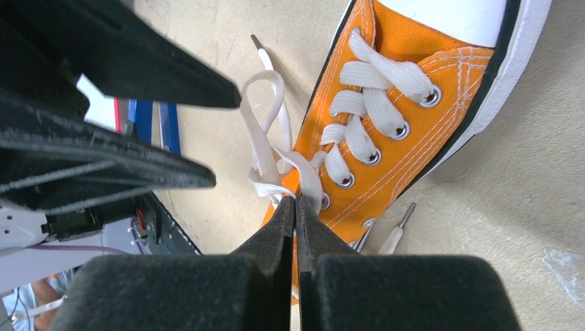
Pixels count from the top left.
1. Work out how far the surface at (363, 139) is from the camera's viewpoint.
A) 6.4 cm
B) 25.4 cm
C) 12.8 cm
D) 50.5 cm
C
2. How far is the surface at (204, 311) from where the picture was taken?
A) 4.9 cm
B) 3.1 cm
B
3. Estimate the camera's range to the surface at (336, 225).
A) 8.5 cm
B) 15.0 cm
B
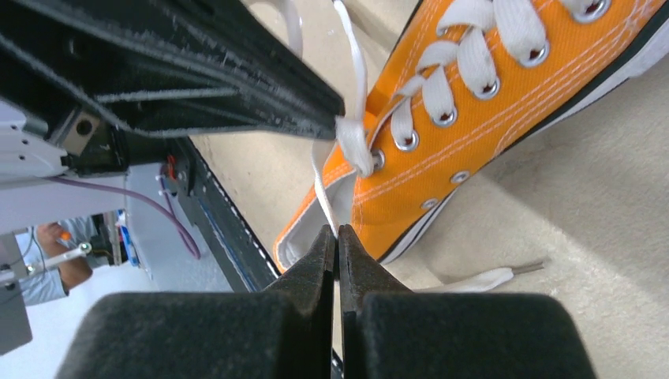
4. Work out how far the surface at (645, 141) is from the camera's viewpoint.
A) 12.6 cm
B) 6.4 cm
A
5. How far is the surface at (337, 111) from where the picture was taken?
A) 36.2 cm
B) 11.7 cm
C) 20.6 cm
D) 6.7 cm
B
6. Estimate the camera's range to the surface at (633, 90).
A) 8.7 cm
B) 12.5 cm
B
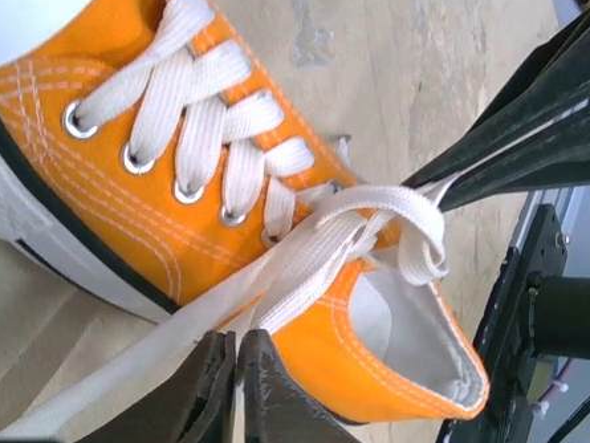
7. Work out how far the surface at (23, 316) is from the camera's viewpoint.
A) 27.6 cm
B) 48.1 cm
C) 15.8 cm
C
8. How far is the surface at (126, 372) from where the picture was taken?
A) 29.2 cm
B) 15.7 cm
B
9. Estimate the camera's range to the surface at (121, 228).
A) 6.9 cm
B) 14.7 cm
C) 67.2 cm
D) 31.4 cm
B
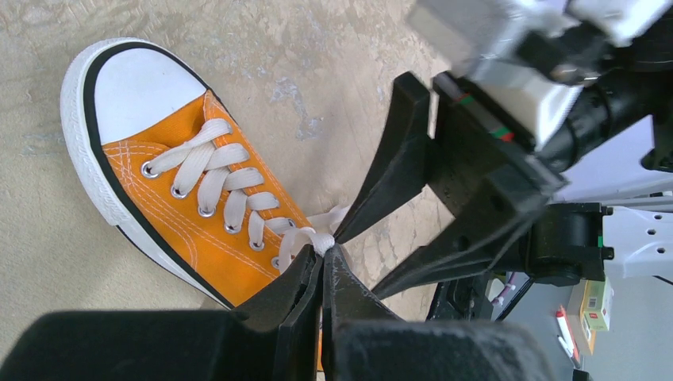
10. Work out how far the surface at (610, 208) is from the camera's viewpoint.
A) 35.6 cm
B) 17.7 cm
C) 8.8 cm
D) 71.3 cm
A
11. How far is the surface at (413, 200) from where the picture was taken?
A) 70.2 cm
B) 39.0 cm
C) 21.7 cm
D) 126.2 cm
B
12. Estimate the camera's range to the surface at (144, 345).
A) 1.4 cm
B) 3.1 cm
B
